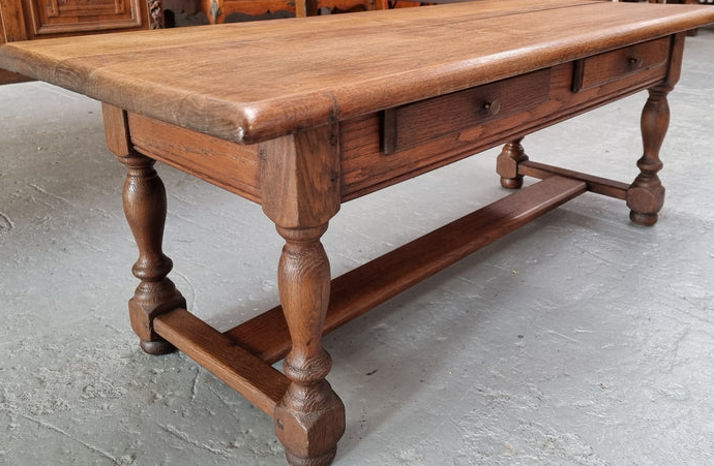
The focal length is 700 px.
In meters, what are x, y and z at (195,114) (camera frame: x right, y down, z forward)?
(-0.20, -0.15, 0.87)

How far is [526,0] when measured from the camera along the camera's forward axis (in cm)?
230

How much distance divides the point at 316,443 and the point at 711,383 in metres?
0.83

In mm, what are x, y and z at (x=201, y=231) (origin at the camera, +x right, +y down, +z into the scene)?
(-484, -3, 2174)

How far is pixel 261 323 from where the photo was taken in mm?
1426

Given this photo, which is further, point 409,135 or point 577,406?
point 577,406

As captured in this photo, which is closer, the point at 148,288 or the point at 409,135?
the point at 409,135

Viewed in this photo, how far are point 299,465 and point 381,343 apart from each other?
448mm

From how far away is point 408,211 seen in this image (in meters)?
2.34

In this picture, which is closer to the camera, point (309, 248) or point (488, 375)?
point (309, 248)

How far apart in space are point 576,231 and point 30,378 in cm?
157

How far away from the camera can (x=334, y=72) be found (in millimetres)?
1022

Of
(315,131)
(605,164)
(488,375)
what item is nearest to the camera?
(315,131)

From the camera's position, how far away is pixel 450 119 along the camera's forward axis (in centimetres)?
117

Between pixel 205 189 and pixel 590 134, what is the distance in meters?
1.84

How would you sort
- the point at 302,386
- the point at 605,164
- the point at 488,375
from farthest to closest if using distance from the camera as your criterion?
1. the point at 605,164
2. the point at 488,375
3. the point at 302,386

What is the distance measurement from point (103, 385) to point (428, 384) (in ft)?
2.14

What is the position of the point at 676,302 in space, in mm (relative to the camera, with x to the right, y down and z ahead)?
(798, 173, 1728)

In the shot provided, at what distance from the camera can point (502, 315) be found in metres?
1.67

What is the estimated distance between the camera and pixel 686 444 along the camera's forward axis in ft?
4.02

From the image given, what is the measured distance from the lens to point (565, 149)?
306 cm

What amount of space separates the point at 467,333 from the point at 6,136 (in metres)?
2.49

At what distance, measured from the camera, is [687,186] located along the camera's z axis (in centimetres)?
255
